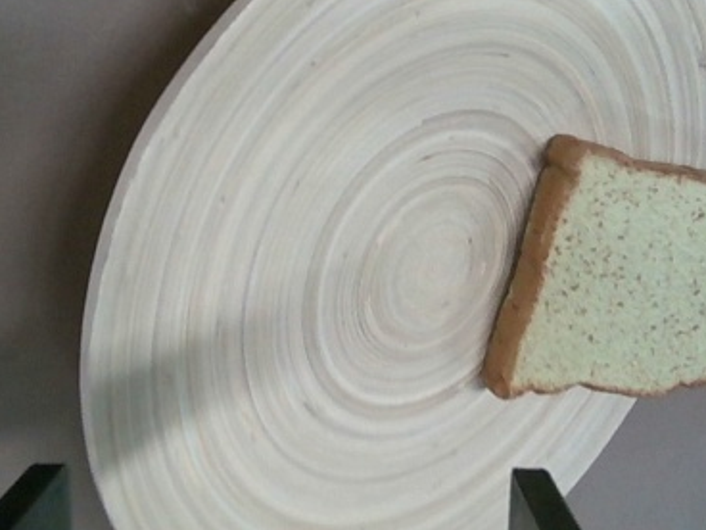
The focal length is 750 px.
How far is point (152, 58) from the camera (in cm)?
21.7
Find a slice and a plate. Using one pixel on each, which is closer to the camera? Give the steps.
Slice: at (647, 271), depth ≈ 32.5 cm
Plate: at (302, 448), depth ≈ 27.8 cm
Compare the depths: 27.8 < 32.5
Answer: plate
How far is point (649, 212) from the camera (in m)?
0.32
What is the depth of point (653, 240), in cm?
32.1
